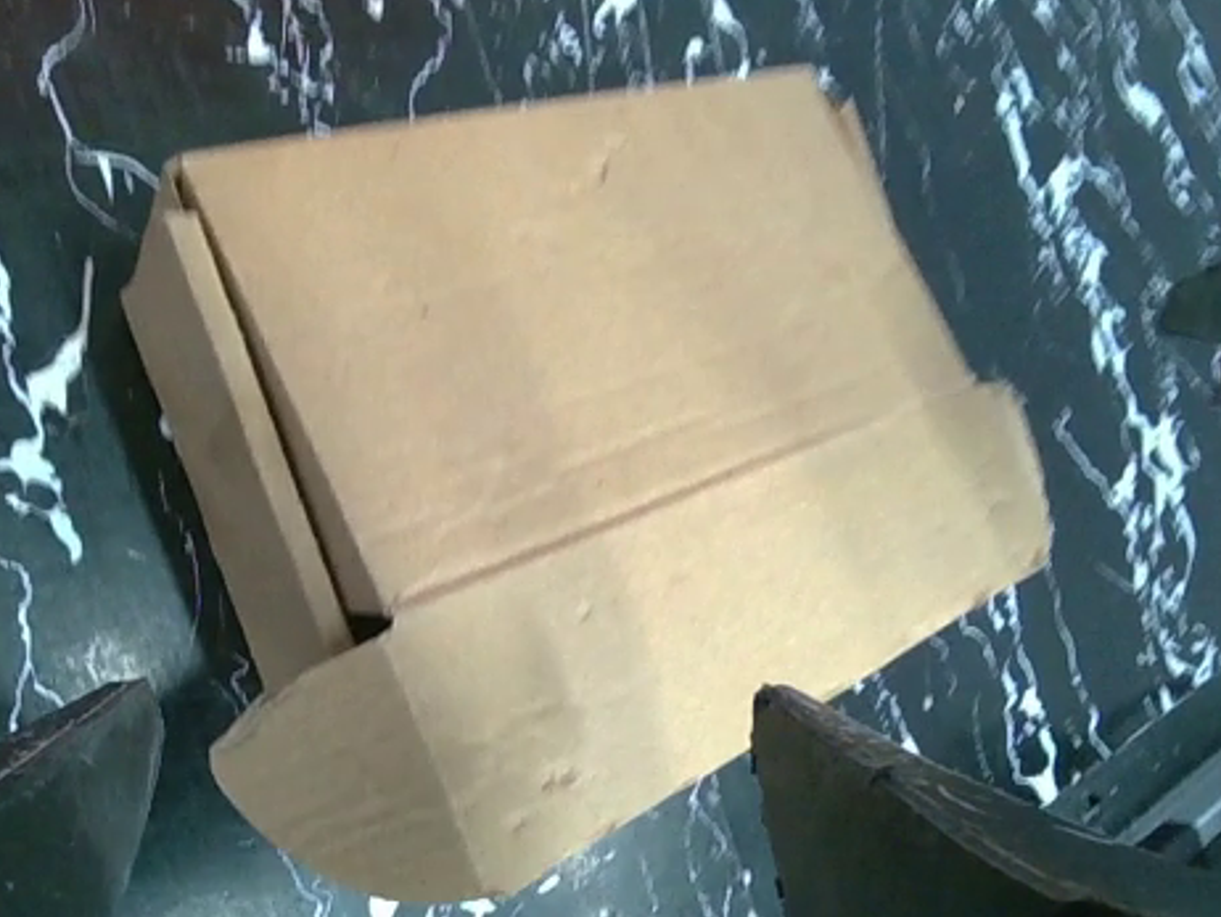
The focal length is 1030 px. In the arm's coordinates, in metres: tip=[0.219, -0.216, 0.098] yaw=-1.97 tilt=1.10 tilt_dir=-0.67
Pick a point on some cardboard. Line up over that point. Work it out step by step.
Cardboard: pixel (590, 392)
Going straight down, the gripper lands at: (379, 710)
Offset right in the image ≈ 0.045 m
Offset up in the image ≈ 0.063 m
Image right, in the arm's axes = (cos(yaw), sin(yaw)) = (cos(-1.97), sin(-1.97)) = (-0.389, -0.921)
Image up, in the arm's axes = (-sin(yaw), cos(yaw)) = (0.921, -0.389)
Move = offset right × image right + offset up × image up = 0.045 × (-0.389, -0.921) + 0.063 × (0.921, -0.389) = (0.041, -0.066) m
New position = tip + move = (0.219, -0.216) + (0.041, -0.066) = (0.260, -0.282) m
Distance to move = √(0.041² + (-0.066)²) = 0.078 m
Lined up before the move (within 0.02 m)? 0.078 ≥ 0.02, so no
